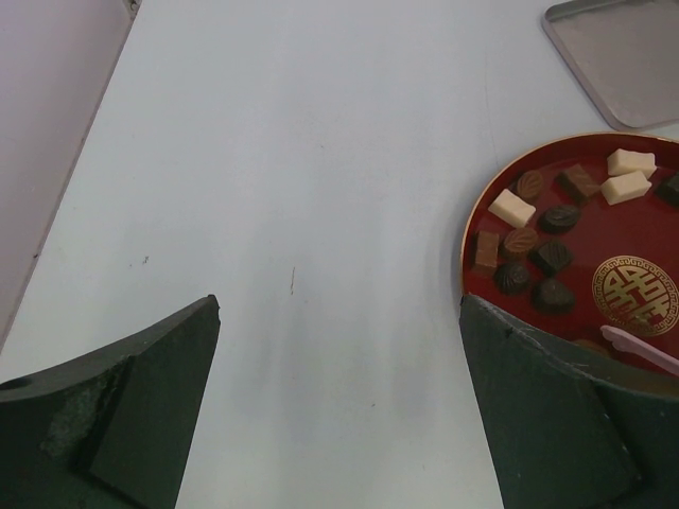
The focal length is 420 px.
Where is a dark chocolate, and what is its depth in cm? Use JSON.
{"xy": [557, 220], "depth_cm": 36.0}
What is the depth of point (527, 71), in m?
0.453
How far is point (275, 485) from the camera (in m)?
0.303
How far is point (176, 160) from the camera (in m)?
0.423
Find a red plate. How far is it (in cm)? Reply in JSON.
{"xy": [623, 244], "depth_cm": 36.2}
